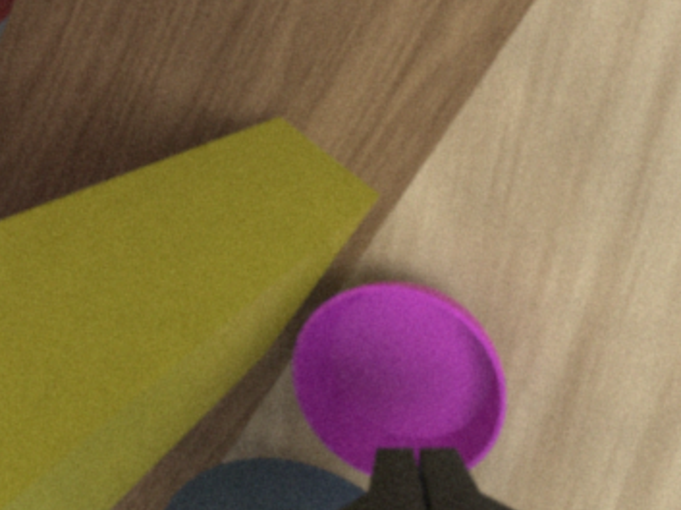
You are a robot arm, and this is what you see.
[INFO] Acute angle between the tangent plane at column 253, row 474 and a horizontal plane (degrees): 90
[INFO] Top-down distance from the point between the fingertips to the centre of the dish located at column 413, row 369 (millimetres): 17
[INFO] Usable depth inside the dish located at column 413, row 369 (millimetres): 13
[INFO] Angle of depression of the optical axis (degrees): 63
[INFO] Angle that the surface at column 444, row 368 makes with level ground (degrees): 0
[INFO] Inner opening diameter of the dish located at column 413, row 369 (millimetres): 48
